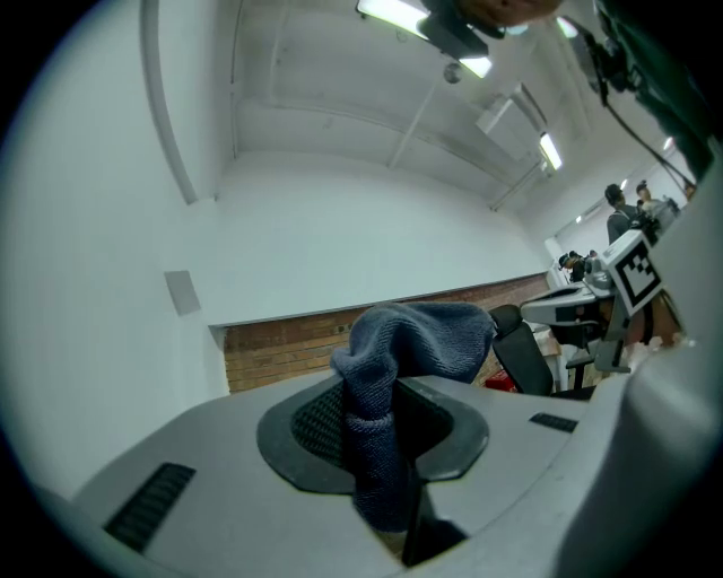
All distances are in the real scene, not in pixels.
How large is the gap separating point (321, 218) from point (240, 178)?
2.847 feet

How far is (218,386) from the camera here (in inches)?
25.71

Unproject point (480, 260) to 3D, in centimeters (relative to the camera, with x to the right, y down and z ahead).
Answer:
(130.9, -32.7, 171.4)

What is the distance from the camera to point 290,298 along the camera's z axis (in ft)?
3.00

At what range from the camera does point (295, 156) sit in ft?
4.78

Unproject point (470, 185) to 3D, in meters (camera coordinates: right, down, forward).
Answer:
(1.841, -1.815, 2.447)

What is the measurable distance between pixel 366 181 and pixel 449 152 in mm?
1431

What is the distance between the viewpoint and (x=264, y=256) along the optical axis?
3.130 feet

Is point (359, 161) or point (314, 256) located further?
point (359, 161)

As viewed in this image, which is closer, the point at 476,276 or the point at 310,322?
the point at 310,322

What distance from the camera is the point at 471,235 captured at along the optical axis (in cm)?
187.2

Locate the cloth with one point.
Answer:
(395, 350)

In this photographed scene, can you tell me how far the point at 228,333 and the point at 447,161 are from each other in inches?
124.26

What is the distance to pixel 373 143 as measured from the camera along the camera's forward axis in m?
1.64

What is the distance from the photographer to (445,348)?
9.8 centimetres

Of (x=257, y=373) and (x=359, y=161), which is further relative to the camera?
(x=359, y=161)

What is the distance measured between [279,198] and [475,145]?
2.75 meters

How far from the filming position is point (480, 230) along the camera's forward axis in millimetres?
2039
